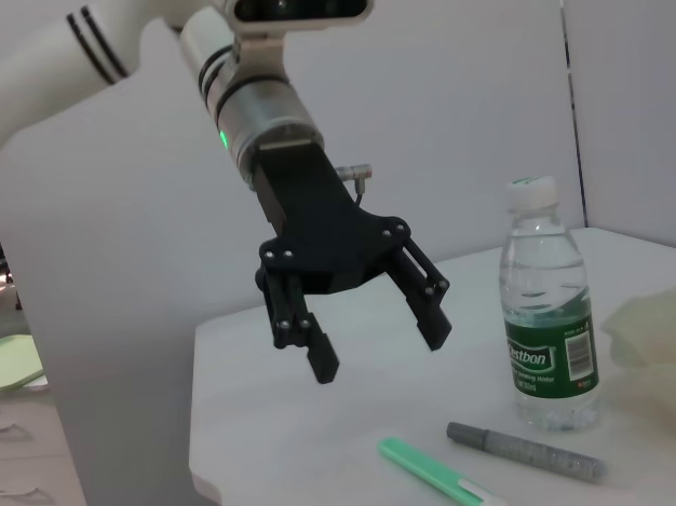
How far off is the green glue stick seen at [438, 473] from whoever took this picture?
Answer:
16.8 inches
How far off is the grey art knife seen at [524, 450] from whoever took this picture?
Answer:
17.1 inches
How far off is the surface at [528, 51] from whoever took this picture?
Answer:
36.6 inches
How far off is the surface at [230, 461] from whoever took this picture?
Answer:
20.2 inches
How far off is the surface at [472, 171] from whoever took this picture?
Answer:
37.5 inches
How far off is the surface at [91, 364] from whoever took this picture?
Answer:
35.3 inches
